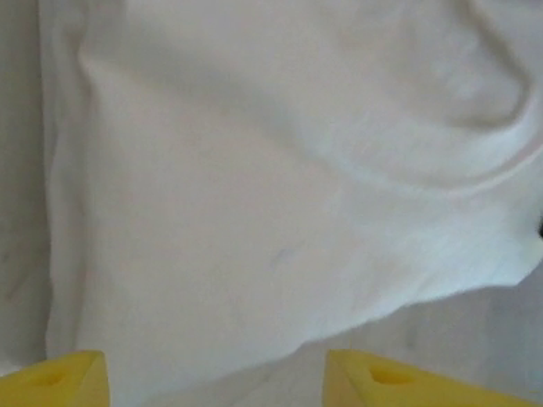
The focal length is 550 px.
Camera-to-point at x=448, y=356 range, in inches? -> 14.3
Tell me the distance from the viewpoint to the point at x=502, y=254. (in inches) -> 9.9
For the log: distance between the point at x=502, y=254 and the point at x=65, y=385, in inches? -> 8.6
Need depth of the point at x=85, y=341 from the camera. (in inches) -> 5.6
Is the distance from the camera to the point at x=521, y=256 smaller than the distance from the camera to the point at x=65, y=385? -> No
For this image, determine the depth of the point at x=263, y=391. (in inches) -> 9.3
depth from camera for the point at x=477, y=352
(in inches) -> 15.6
